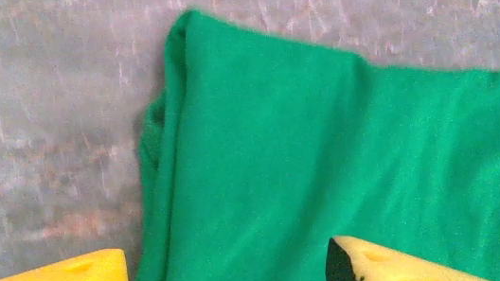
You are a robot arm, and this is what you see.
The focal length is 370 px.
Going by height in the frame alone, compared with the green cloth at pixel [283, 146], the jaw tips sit lower.
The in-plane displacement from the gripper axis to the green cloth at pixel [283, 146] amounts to 29 mm right and 21 mm down.
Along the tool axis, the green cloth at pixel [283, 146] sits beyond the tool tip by 93 mm.
